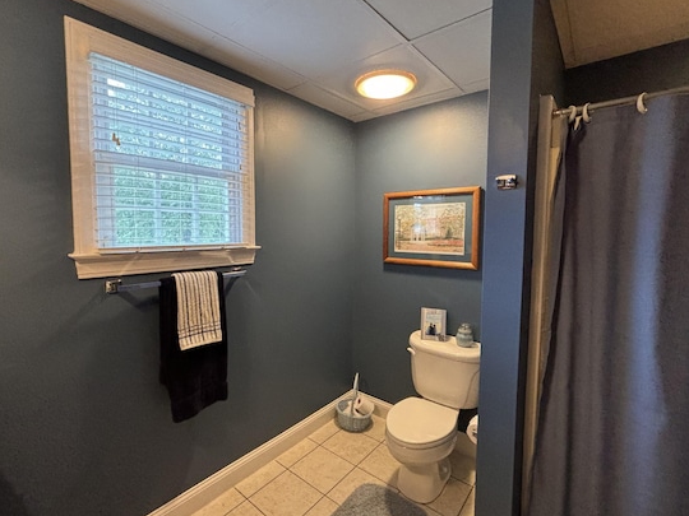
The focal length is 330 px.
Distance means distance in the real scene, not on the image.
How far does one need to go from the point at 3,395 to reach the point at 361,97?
222 cm

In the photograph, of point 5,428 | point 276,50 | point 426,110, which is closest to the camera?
point 5,428

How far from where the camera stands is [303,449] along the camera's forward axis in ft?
7.15

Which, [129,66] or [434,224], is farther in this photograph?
[434,224]

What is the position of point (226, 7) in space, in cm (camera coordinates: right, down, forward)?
(-46, -98, 122)

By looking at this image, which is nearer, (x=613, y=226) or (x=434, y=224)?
(x=613, y=226)

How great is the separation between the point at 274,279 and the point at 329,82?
121cm

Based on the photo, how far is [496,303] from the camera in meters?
1.16

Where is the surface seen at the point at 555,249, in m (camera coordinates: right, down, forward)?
(0.73, -0.03, 1.18)

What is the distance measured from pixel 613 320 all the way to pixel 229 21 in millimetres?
1803

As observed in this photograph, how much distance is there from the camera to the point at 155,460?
1500mm

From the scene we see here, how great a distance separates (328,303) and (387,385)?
30.2 inches

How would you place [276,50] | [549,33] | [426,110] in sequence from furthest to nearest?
1. [426,110]
2. [276,50]
3. [549,33]

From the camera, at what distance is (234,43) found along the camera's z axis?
4.81ft

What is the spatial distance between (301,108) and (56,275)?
1.62 metres

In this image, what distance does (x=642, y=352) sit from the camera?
107cm

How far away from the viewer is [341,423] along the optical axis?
2.42 meters

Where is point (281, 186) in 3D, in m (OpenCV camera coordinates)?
(-0.40, -0.45, 2.00)

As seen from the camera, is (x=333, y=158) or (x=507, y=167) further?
(x=333, y=158)

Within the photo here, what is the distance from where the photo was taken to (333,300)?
246 cm

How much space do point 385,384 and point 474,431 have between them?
0.80 metres

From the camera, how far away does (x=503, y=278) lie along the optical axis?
114cm

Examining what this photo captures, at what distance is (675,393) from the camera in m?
1.05
